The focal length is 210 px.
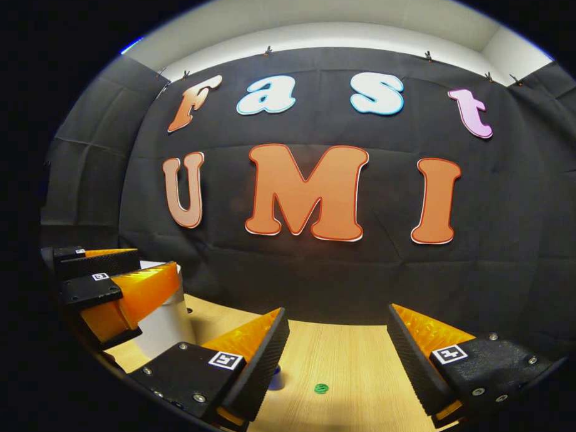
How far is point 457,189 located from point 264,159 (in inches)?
23.96

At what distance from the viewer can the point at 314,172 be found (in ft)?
1.819

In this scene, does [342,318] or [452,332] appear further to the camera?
[342,318]

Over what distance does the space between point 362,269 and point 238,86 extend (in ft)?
3.076

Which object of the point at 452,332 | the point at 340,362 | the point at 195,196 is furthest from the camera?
the point at 195,196

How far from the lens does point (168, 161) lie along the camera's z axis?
2.343 feet

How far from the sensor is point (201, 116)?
0.711 metres

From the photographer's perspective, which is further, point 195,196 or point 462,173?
point 195,196

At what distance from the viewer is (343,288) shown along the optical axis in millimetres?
560

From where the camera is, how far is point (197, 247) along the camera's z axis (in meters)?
0.693

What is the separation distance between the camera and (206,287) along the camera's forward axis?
0.711m

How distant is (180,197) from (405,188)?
2.535 ft

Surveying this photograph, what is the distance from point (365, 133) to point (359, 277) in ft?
1.617

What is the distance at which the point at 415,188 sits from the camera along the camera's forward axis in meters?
0.483

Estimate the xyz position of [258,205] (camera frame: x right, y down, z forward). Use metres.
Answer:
(-0.091, -0.037, 0.604)

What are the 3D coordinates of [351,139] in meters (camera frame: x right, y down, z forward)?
(0.179, -0.260, 0.537)

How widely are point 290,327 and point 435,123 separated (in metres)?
0.921

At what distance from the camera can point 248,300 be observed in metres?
0.668

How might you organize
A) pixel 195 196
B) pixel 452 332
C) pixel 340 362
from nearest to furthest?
1. pixel 452 332
2. pixel 340 362
3. pixel 195 196

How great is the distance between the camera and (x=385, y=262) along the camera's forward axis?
0.513 meters

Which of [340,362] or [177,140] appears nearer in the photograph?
[340,362]

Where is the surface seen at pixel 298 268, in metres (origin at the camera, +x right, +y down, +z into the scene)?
(0.028, 0.179, 0.589)

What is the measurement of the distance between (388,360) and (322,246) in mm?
430
